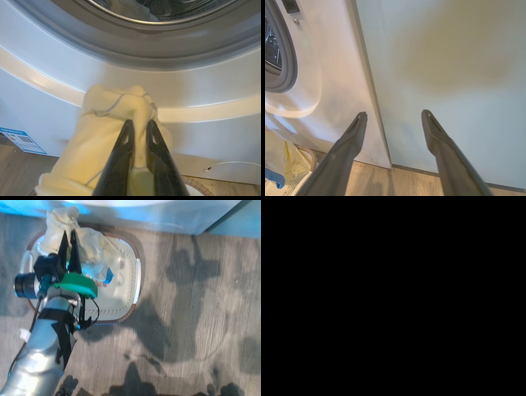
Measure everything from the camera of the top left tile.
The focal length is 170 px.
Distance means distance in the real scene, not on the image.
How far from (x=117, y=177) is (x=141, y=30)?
17.3cm

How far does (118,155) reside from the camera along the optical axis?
0.243ft

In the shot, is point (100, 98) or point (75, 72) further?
point (75, 72)

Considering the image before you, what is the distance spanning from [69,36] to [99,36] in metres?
0.032

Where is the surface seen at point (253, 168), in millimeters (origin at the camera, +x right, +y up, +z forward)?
(228, -129, 286)

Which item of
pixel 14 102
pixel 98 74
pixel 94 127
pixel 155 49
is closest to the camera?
pixel 94 127

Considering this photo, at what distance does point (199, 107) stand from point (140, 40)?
114 mm

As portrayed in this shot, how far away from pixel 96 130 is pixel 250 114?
0.184m

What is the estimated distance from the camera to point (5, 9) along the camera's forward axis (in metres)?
0.170

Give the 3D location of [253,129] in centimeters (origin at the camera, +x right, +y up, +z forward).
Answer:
(16.1, -4.1, 20.5)

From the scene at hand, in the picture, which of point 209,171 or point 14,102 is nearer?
point 14,102

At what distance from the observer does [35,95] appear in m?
0.242

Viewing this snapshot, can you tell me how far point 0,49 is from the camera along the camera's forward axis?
0.206m

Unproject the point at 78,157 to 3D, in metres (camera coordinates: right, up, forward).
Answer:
(-0.031, -0.036, 0.101)

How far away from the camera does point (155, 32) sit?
0.191 meters

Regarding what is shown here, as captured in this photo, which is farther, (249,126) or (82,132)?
(249,126)

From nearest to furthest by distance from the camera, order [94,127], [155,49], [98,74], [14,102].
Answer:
[94,127] → [155,49] → [98,74] → [14,102]

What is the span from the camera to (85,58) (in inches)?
7.78

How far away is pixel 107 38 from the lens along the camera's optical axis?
0.613 feet

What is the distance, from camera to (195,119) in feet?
0.722

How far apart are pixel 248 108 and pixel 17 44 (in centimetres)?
28.4

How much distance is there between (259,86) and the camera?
174 millimetres

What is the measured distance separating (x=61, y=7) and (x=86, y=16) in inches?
1.07
